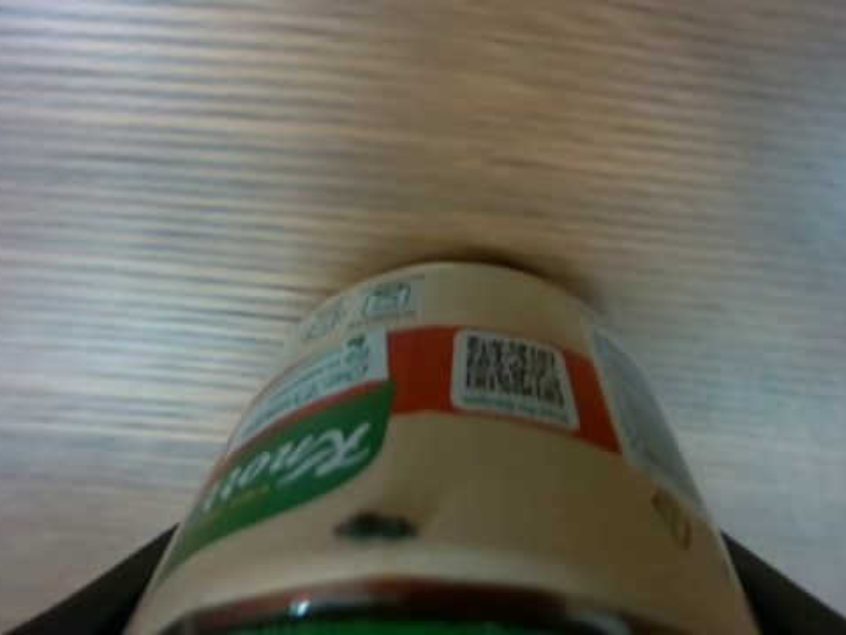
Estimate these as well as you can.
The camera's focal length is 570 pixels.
From the end effector fingertips to the round container near <450, 491> it is 41 millimeters.
